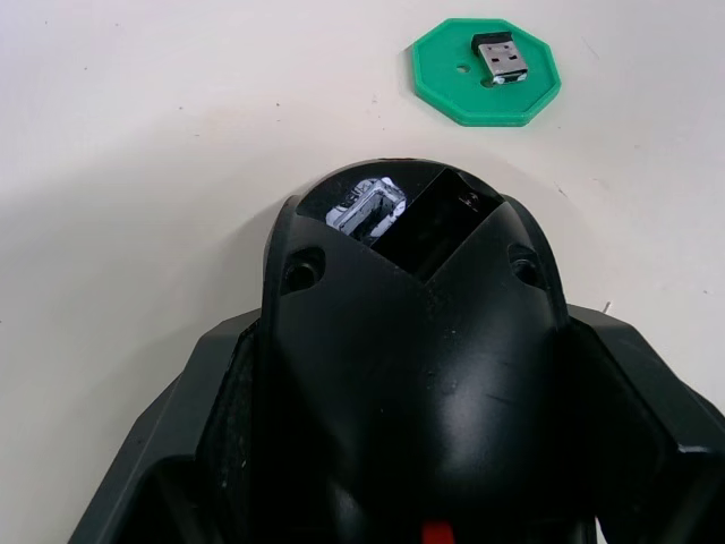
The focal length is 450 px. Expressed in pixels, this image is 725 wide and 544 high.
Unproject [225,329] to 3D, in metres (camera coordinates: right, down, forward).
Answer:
(-0.025, 0.010, 0.082)

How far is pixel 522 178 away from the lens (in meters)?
0.136

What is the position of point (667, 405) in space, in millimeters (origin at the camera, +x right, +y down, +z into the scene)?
(43, 18, 61)

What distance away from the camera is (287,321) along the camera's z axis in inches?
3.09

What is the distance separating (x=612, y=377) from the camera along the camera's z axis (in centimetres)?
7.0

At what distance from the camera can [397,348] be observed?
0.076 metres

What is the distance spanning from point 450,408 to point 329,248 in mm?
35

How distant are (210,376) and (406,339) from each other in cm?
3.2

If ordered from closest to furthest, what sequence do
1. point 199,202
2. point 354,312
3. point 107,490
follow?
point 107,490, point 354,312, point 199,202

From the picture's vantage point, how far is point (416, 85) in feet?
0.481

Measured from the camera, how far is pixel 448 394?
2.93 inches

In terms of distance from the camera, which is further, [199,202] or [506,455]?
[199,202]

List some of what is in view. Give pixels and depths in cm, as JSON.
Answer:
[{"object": "receiver", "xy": [500, 58], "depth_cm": 14.6}]

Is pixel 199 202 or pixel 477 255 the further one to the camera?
pixel 199 202

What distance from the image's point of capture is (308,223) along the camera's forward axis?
87mm

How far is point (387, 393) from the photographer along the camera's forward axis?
7.4cm

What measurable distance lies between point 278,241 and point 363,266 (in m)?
0.019
